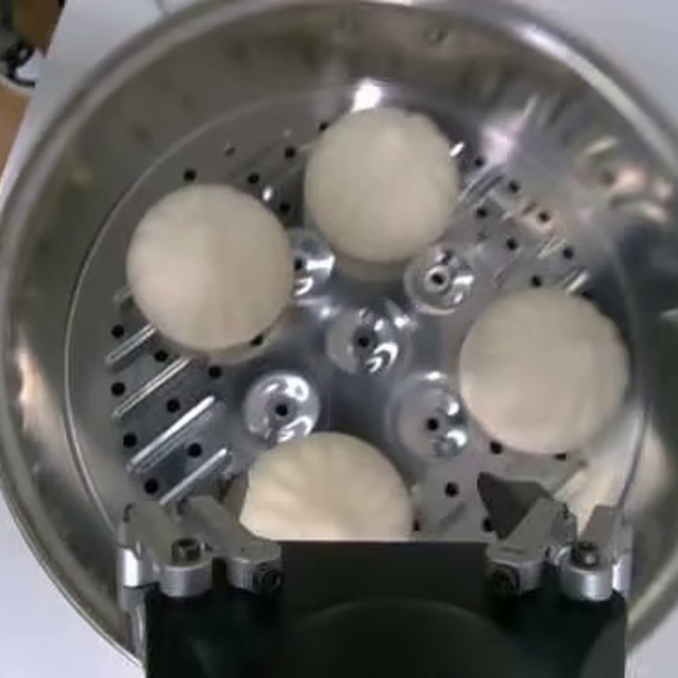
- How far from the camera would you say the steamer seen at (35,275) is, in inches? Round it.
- Somewhere near 10 in.
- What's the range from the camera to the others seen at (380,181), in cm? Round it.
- Estimated at 28 cm.
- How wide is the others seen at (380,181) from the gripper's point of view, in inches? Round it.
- I'd put it at 3 in.
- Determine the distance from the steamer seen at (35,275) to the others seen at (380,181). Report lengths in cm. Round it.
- Best guess: 15 cm.
